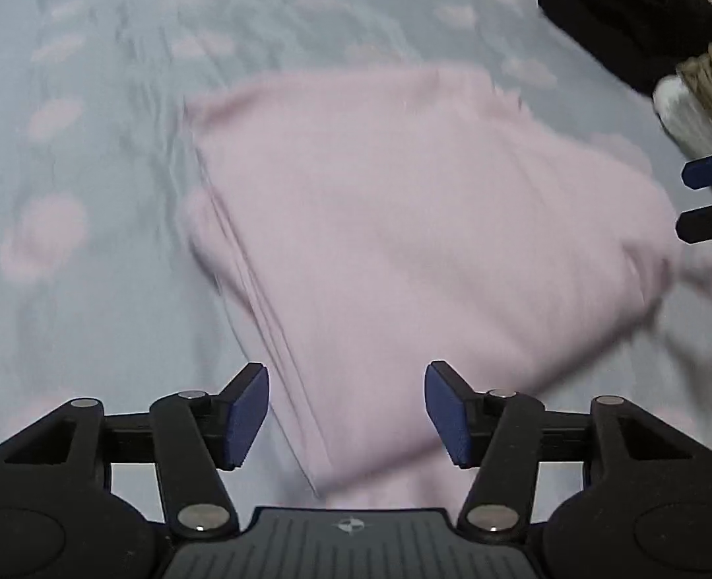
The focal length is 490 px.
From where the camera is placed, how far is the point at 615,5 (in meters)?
0.488

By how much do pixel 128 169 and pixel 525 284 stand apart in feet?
0.894

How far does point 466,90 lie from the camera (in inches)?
13.10

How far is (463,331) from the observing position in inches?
8.85

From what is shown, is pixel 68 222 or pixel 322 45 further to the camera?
pixel 322 45

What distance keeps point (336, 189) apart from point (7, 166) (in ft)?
0.891

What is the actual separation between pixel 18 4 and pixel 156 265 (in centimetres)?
60.5

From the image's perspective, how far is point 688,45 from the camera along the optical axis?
0.439m

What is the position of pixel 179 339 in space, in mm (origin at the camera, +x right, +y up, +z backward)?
(-93, -27, -249)

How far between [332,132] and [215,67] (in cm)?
20.8

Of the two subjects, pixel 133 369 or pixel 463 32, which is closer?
pixel 133 369

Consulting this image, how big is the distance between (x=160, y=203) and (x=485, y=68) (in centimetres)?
35.6

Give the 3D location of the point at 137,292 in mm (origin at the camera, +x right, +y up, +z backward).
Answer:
(-124, -3, -261)

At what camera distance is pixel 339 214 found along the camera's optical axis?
0.819 feet

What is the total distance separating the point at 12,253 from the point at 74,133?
0.128 m

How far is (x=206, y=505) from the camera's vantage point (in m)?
0.064

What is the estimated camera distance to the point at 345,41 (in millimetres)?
468

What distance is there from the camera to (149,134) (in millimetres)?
343

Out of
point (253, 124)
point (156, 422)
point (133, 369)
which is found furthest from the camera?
point (253, 124)

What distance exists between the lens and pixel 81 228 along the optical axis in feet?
0.925

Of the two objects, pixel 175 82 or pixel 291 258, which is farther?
pixel 175 82

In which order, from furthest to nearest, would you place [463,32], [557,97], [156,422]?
[463,32] > [557,97] > [156,422]

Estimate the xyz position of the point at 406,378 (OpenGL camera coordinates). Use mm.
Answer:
(22, -39, -214)
